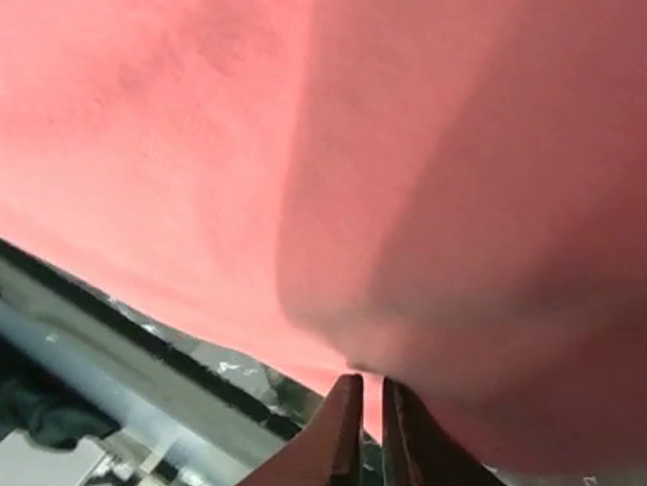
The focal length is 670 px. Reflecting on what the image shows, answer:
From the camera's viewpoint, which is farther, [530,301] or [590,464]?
[590,464]

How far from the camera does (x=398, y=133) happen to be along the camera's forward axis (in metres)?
0.095

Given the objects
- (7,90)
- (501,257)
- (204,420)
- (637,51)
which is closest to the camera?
(637,51)

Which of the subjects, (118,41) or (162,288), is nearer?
(118,41)

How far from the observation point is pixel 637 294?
0.300 ft

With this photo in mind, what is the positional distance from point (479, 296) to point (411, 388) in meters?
0.040

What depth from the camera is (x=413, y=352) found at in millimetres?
129

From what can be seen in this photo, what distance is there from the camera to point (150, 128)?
0.119 meters

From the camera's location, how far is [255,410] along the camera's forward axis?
0.304 meters

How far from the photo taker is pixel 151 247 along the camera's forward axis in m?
0.141

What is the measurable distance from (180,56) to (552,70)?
5.6cm

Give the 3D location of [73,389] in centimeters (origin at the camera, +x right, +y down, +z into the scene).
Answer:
(-28.9, 17.1, 78.3)

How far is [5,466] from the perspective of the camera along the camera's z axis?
81.25 inches

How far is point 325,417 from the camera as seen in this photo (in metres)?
0.113

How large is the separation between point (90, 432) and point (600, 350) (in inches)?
31.85

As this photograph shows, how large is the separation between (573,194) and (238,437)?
1.005 feet

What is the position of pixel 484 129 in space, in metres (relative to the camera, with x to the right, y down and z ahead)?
(0.021, -0.015, 0.088)

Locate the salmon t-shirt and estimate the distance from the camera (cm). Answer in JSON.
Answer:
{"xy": [508, 107], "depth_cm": 8.5}
